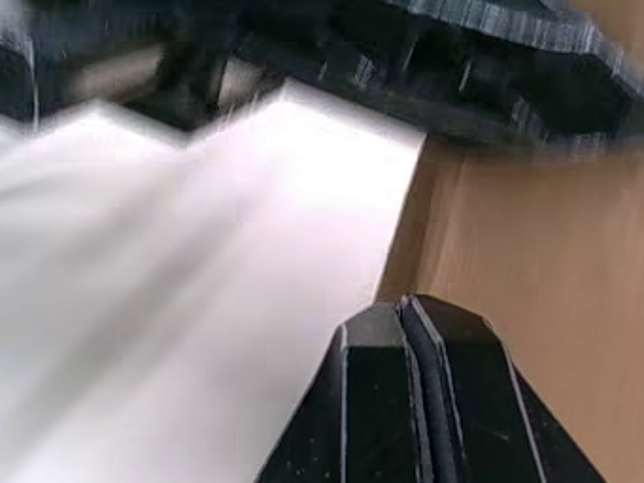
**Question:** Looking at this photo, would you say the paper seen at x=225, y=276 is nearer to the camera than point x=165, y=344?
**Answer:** nope

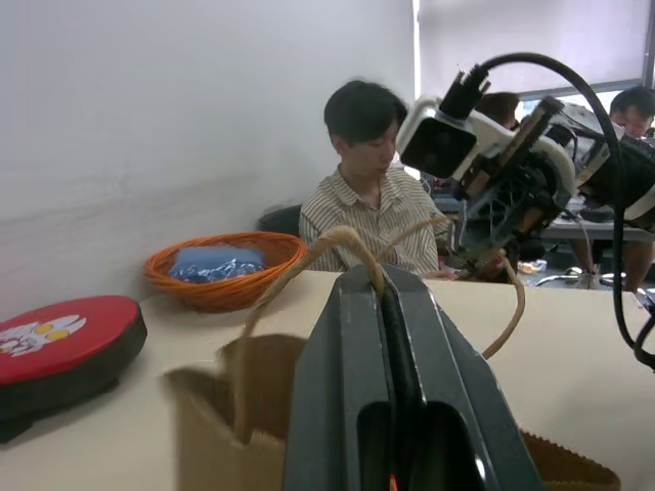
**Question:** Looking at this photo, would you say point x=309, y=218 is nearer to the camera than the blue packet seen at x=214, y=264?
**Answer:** nope

